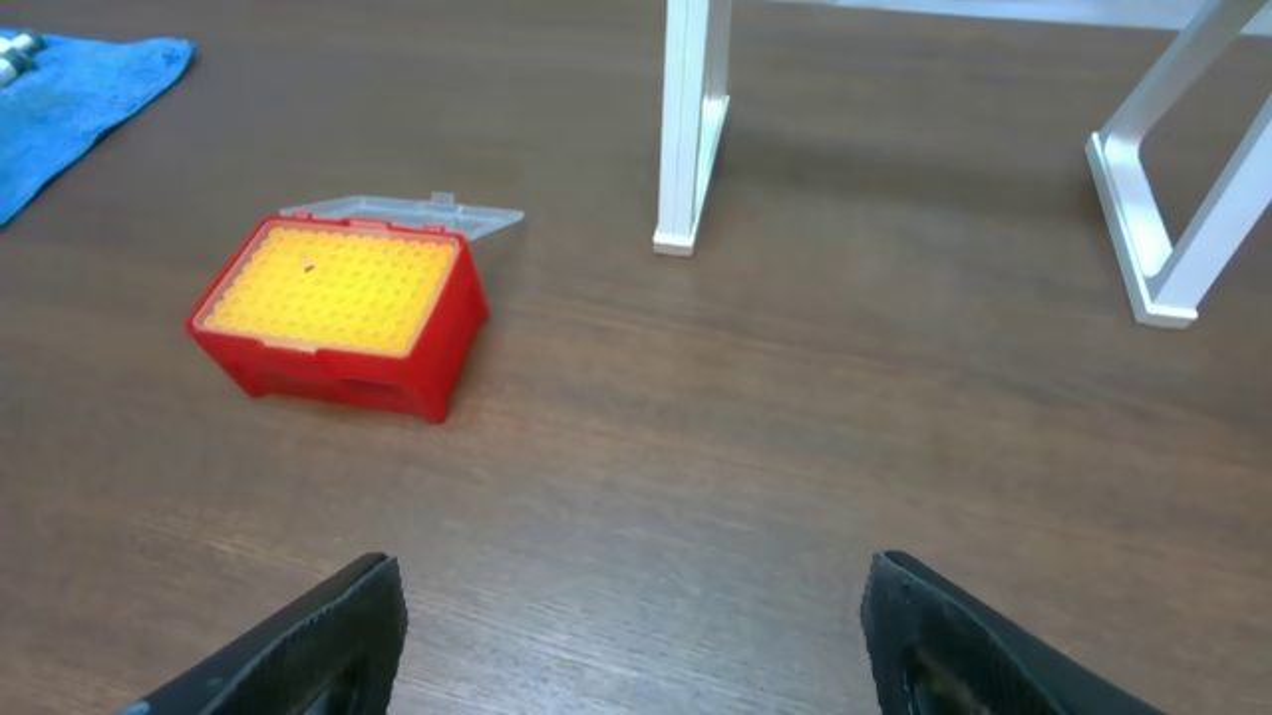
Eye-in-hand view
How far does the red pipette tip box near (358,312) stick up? 0.061 m.
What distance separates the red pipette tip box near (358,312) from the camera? 0.318 m.
